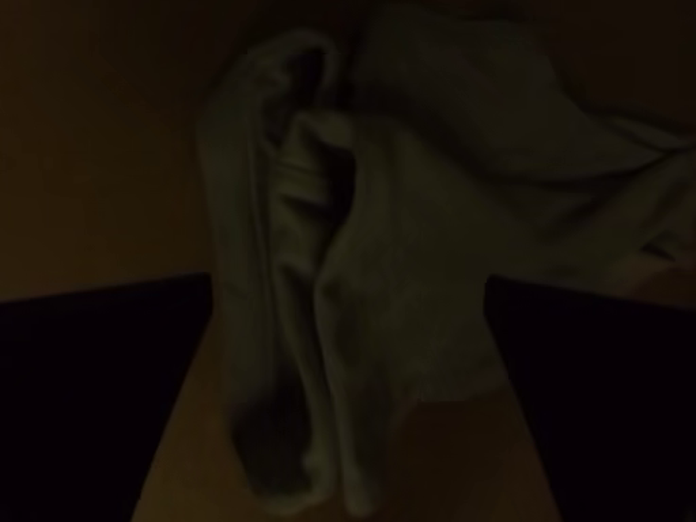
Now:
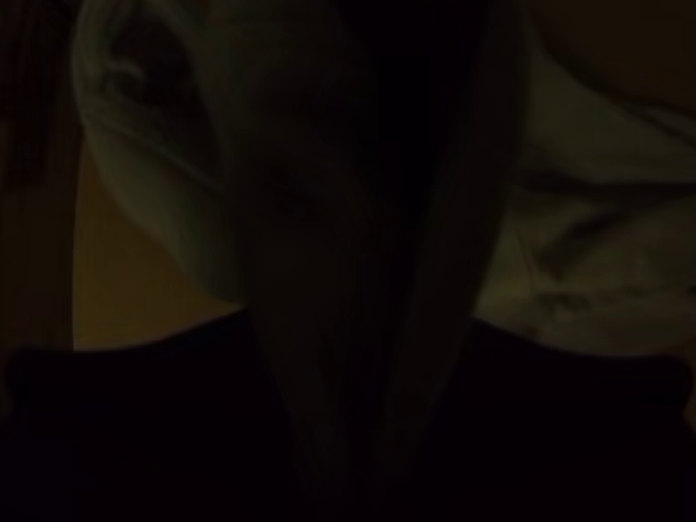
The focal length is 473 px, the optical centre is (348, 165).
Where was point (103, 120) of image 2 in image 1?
moved
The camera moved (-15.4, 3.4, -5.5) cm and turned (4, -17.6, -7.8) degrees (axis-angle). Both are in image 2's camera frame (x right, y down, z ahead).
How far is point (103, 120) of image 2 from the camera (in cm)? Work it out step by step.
Same point in image 1: it moved, so can't triangulate
Estimated depth ≈ 14.3 cm
